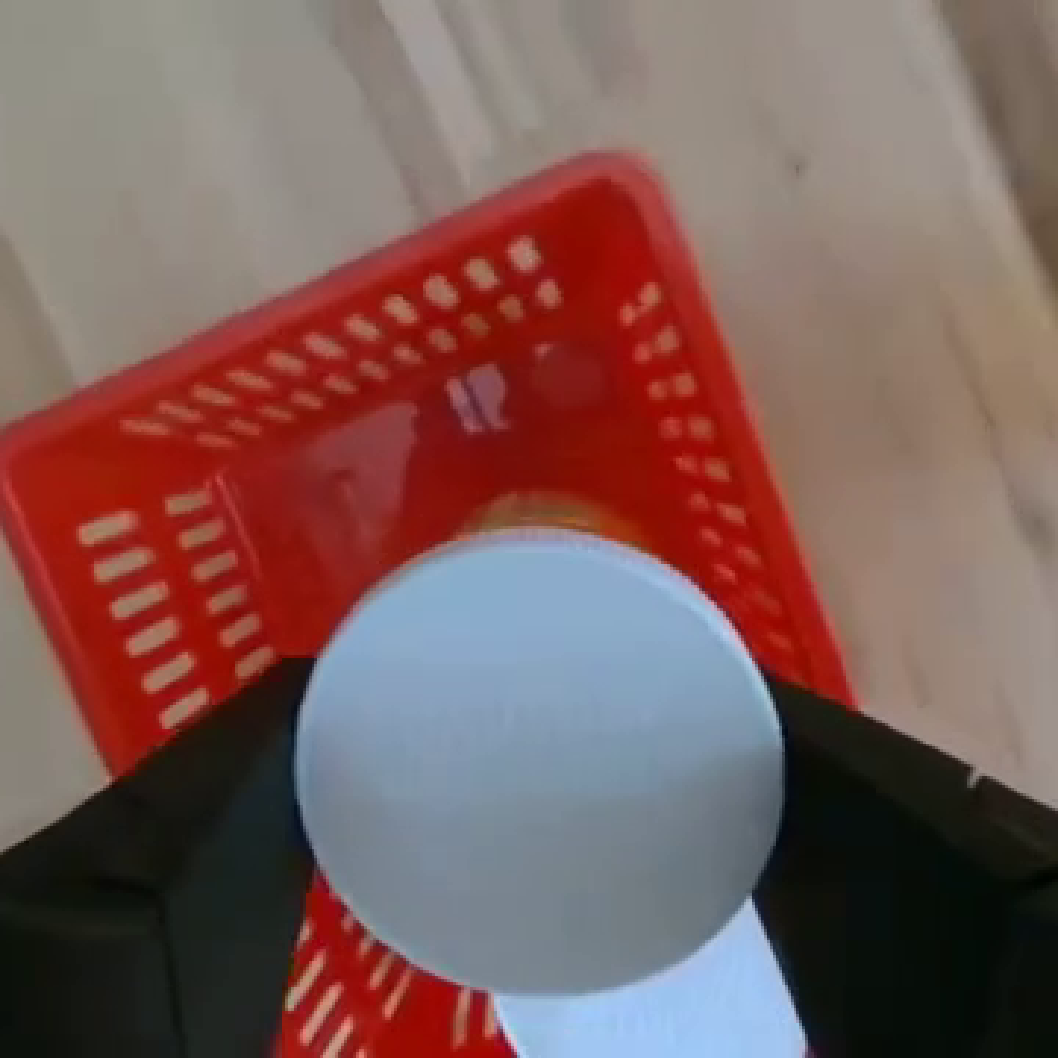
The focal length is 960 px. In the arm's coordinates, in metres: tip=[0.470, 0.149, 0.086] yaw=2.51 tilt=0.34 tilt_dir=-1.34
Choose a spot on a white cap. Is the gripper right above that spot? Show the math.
White cap: pixel (536, 762)
Going straight down, the gripper lands at: (531, 694)
Error right in the picture ≈ 0.005 m
Error up in the picture ≈ 0.002 m
Picture right, in the arm's axes = (cos(yaw), sin(yaw)) = (cos(2.51), sin(2.51)) = (-0.807, 0.590)
Picture up, in the arm's axes = (-sin(yaw), cos(yaw)) = (-0.590, -0.807)
Move = error right × picture right + error up × picture up = 0.005 × (-0.807, 0.590) + 0.002 × (-0.590, -0.807) = (-0.005, 0.001) m
Goal = tip + move = (0.470, 0.149) + (-0.005, 0.001) = (0.465, 0.150) m
Length of the move = √((-0.005)² + 0.001²) = 0.005 m
Lined up (within 0.02 m)? 0.005 < 0.02, so yes
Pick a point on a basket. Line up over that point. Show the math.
Basket: pixel (498, 365)
Going straight down, the gripper lands at: (531, 694)
Error right in the picture ≈ -0.022 m
Error up in the picture ≈ 0.040 m
Picture right, in the arm's axes = (cos(yaw), sin(yaw)) = (cos(2.51), sin(2.51)) = (-0.807, 0.590)
Picture up, in the arm's axes = (-sin(yaw), cos(yaw)) = (-0.590, -0.807)
Move = error right × picture right + error up × picture up = -0.022 × (-0.807, 0.590) + 0.040 × (-0.590, -0.807) = (-0.006, -0.045) m
Goal = tip + move = (0.470, 0.149) + (-0.006, -0.045) = (0.464, 0.104) m
Length of the move = √((-0.006)² + (-0.045)²) = 0.045 m
Lined up before the move (within 0.02 m)? 0.045 ≥ 0.02, so no
